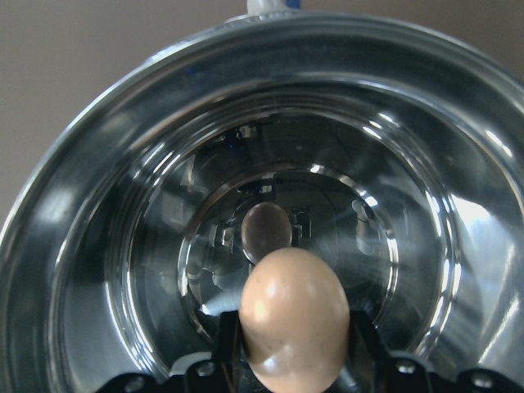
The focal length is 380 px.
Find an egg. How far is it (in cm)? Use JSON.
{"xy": [293, 311], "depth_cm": 13.4}
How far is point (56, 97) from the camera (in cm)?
24.8
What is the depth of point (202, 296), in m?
0.24
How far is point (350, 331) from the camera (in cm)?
14.1
